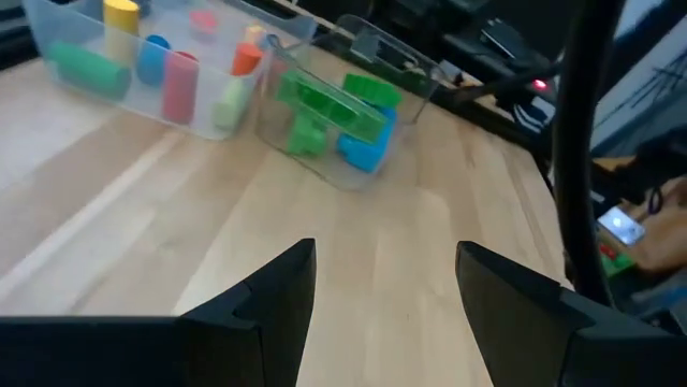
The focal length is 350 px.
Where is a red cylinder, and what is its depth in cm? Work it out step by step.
Location: (179, 86)
Opposite edges: (163, 86), (195, 89)
Size in pixels = sqrt((195 - 163)^2 + (89 - 86)^2) = 32 px
Physical size ≈ 3.0 cm
Distance = focal length * physical size / size in pixels = 350 * 3.0 / 32 = 32.8 cm
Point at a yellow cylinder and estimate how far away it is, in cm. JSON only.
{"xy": [122, 17], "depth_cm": 34.3}
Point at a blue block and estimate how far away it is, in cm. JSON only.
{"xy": [363, 154], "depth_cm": 41.0}
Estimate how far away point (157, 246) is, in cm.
25.9
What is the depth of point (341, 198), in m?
0.38
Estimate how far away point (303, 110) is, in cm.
38.5
